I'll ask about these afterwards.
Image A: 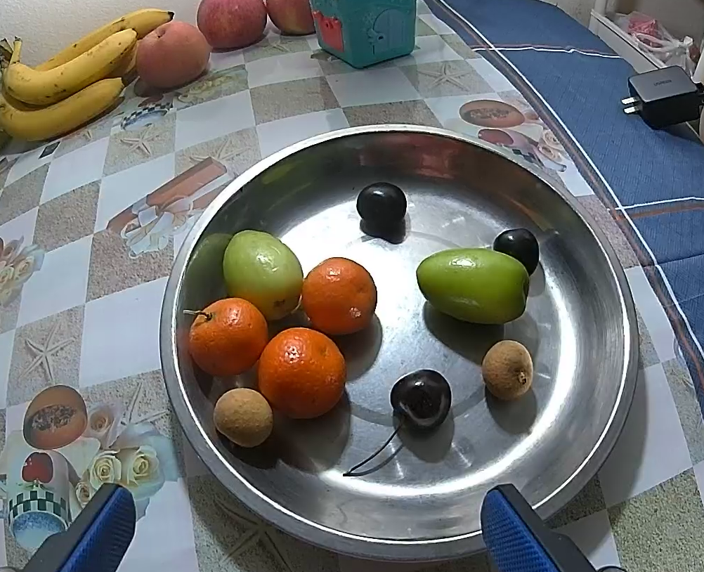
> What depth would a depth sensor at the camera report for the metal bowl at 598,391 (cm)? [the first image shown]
~17.8 cm
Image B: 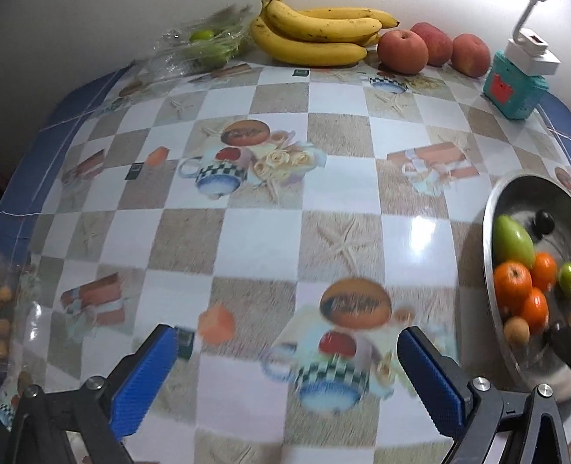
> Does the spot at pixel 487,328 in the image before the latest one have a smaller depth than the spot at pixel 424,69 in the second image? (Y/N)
Y
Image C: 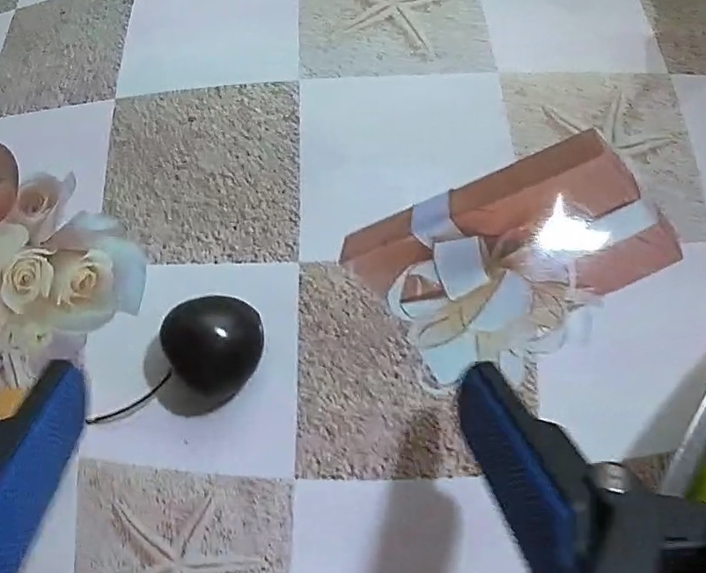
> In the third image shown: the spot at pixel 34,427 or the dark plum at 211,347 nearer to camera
The spot at pixel 34,427
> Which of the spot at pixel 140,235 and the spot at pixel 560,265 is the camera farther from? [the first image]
The spot at pixel 140,235
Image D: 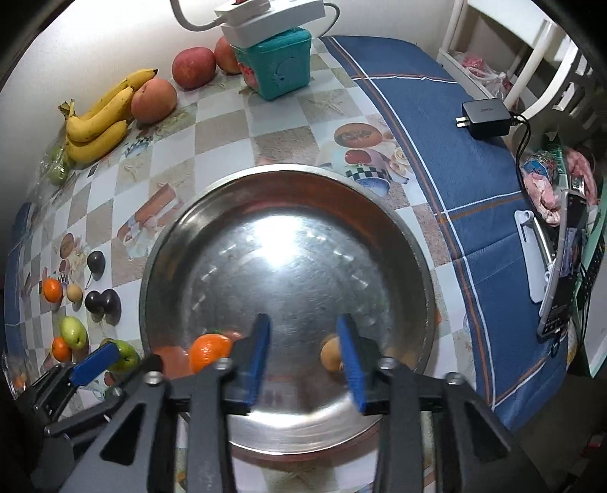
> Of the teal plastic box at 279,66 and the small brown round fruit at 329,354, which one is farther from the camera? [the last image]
The teal plastic box
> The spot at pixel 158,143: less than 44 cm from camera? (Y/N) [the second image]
Y
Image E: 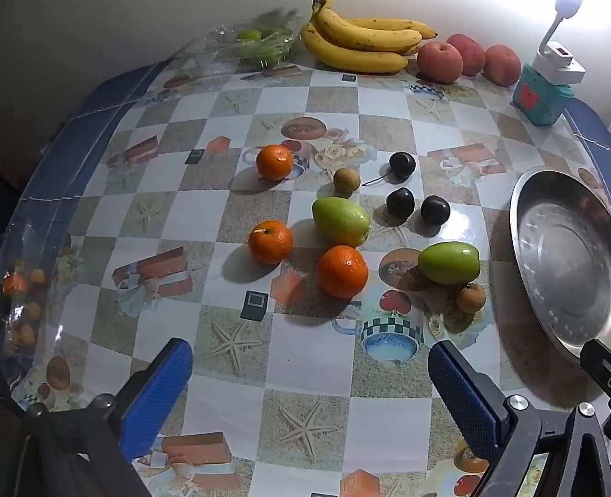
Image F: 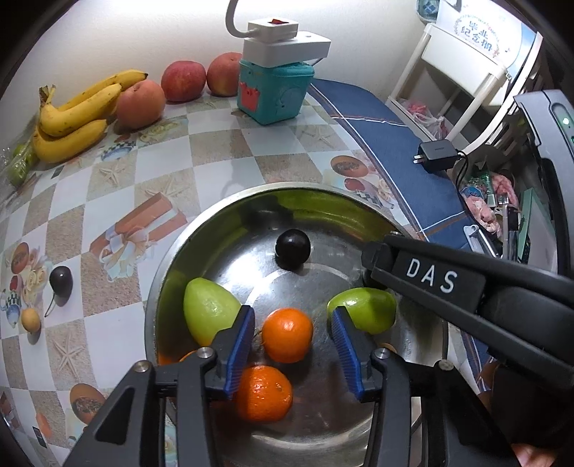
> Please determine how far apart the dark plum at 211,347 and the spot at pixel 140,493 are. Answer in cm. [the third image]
~5.4 cm
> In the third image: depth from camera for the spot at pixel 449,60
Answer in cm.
~16.7 cm
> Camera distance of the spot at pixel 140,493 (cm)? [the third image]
~14.1 cm
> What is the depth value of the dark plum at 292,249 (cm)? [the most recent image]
~16.8 cm
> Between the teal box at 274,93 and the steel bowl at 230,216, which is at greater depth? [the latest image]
The teal box
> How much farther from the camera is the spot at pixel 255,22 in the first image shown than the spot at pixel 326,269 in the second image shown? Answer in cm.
19.0 cm
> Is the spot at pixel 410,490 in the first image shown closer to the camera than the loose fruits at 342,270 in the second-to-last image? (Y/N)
Y
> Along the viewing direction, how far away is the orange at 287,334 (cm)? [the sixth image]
~12.0 cm
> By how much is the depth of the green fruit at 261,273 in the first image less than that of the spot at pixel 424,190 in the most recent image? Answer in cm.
7.7 cm
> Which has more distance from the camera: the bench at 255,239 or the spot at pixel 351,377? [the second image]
The bench at 255,239
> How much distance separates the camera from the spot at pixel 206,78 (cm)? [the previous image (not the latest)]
~40.2 cm
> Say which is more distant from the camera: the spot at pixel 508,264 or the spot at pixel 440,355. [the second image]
The spot at pixel 508,264
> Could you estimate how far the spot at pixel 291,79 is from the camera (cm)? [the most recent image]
~20.1 cm
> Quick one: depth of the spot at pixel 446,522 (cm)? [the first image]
~15.3 cm
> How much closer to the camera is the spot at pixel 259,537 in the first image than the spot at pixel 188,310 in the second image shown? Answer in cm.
2.6 cm
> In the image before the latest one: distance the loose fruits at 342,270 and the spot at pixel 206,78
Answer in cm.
~41.3 cm
